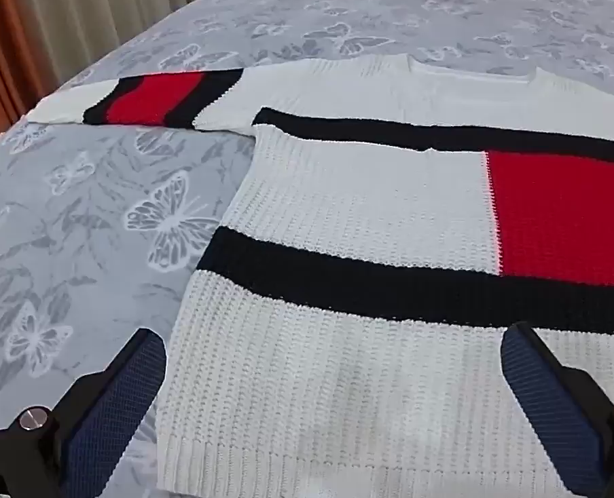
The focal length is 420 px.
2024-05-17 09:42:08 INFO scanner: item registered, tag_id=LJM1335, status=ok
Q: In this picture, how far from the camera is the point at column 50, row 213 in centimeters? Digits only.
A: 38.2
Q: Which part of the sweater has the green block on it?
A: There's no green block on the sweater; the colored block on its chest is red.
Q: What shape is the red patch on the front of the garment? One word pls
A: Rectangle
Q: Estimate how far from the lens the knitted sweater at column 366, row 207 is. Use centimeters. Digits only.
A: 35.2
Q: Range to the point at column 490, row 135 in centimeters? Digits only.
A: 40.3
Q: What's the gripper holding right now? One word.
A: Nothing
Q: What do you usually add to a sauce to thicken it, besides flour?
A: Cornstarch
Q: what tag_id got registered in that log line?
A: The registered tag_id is LJM1335.
